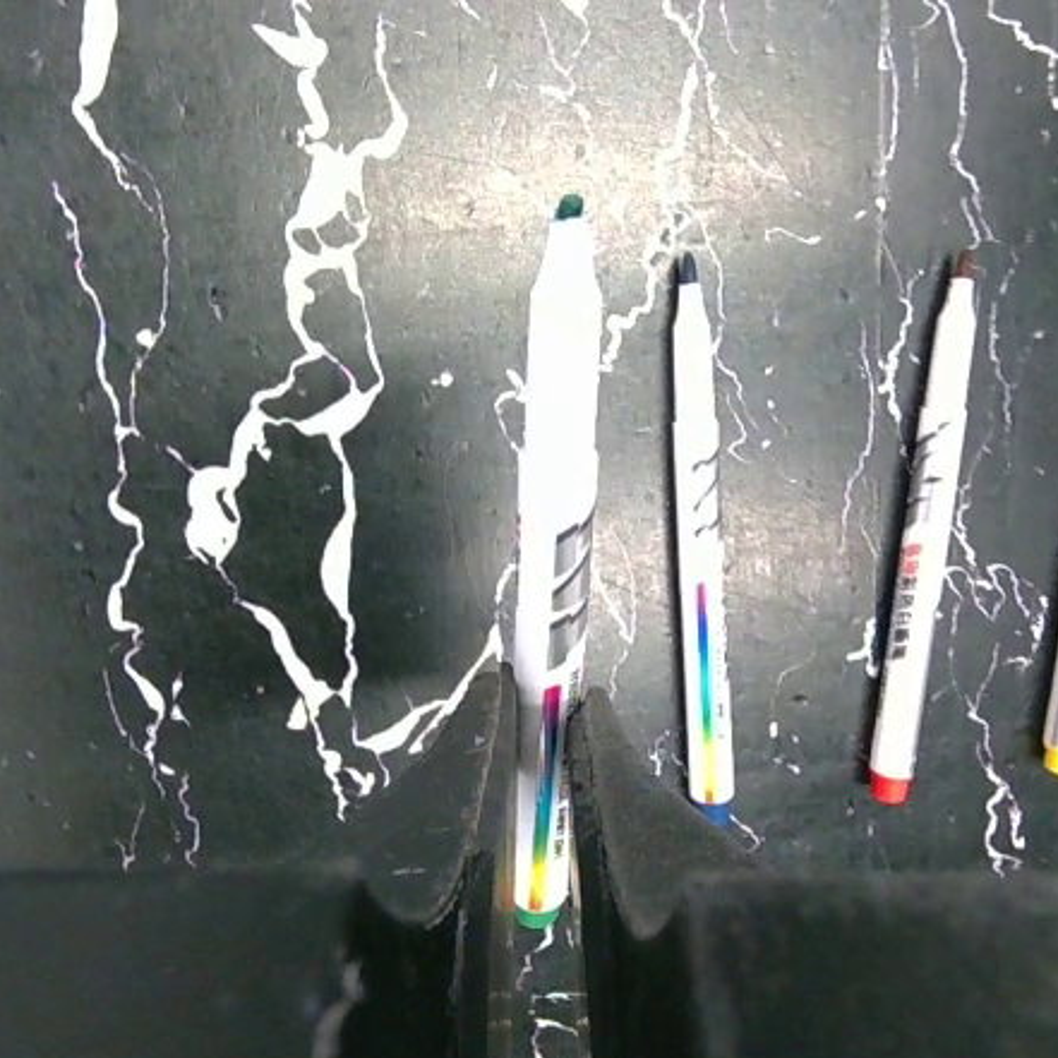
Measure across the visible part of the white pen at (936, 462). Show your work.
Actual size ~ 13.4 cm
Endpoints: (887, 802), (967, 252)
Size in pixels = sqrt((967 - 887)**2 + (802 - 252)**2) = 556 px
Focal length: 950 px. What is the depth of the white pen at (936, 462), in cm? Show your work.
Depth = focal length * actual size / size in pixels = 950 * 13.4 / 556 = 22.9 cm
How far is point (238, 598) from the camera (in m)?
0.206
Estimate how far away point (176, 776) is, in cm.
21.3
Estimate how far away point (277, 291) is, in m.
0.192
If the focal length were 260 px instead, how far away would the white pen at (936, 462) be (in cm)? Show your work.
Depth = focal length * actual size / size in pixels = 260 * 13.4 / 556 = 6.3 cm
